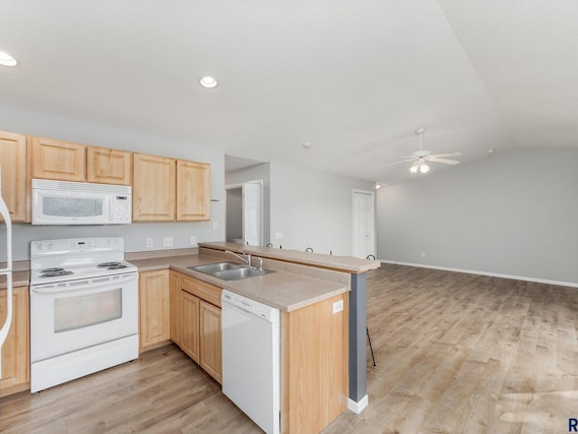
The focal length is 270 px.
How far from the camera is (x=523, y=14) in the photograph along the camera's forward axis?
2.01m

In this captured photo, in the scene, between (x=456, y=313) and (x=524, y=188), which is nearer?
(x=456, y=313)

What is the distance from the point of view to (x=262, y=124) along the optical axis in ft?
11.6

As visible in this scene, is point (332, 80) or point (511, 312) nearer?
point (332, 80)

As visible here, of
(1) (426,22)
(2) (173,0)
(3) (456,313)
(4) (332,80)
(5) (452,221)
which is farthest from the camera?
(5) (452,221)

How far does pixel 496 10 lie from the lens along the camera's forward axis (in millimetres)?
2016

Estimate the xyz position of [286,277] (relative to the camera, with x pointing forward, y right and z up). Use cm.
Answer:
(229, -2, -51)

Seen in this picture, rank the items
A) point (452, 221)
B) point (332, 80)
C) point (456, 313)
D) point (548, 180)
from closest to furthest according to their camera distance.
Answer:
point (332, 80), point (456, 313), point (548, 180), point (452, 221)

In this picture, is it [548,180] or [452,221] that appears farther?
[452,221]

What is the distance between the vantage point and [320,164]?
218 inches

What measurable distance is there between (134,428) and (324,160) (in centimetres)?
463

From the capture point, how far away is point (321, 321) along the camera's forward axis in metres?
1.82

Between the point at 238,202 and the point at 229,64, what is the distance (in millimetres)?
4096

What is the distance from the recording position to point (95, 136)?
3067 mm

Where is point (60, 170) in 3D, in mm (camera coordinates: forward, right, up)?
(2489, -2101, 429)

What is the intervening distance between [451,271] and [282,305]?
280 inches

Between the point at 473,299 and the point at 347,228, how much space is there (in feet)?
9.60

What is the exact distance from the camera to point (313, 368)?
5.79 feet

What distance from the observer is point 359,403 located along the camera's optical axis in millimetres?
2013

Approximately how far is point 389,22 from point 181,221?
2896 mm

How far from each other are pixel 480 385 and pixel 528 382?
1.47 feet

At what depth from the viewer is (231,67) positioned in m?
2.34

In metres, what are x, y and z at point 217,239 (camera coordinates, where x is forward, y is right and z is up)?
(4.16, -1.09, -0.34)
